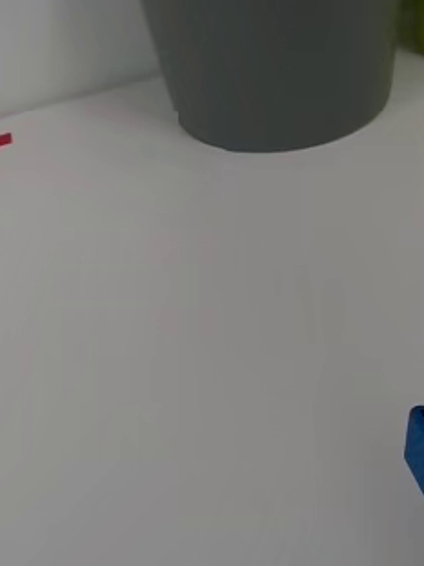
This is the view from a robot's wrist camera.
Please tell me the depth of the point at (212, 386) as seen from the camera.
32.6 cm
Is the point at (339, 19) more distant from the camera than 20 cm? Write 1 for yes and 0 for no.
1
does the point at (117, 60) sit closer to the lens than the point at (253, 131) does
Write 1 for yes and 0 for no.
0
